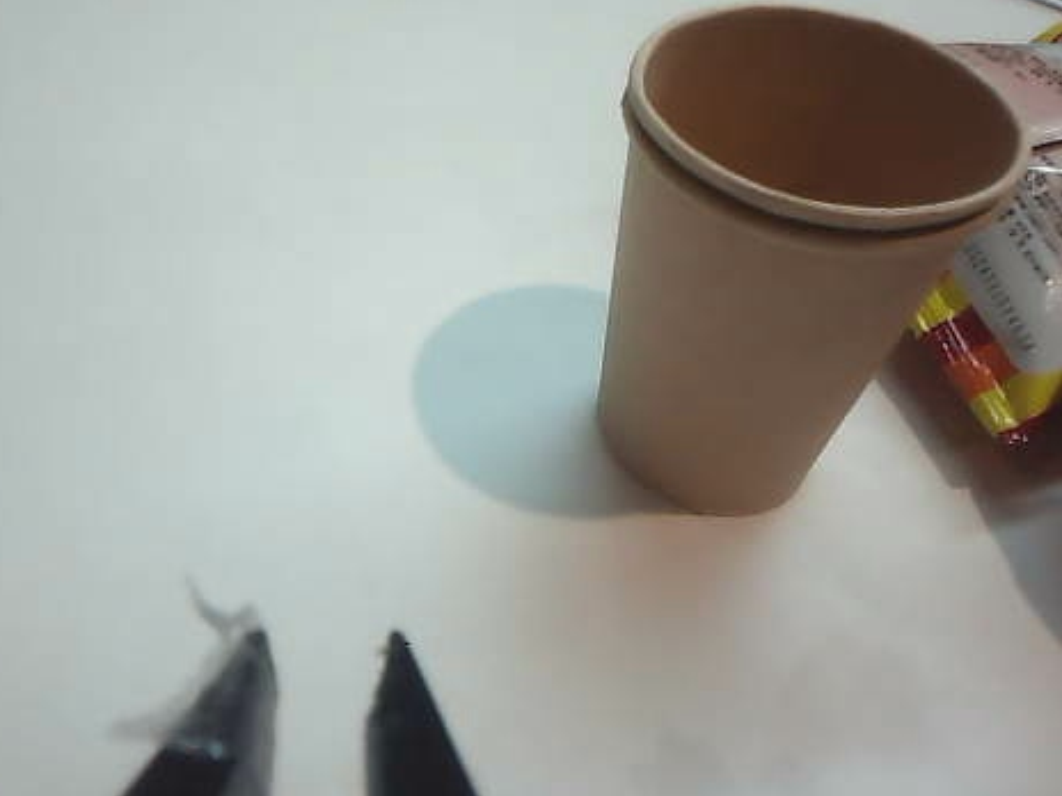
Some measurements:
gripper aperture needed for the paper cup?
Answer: Around 6.7 cm.
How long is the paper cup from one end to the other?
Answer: Around 11.3 cm.
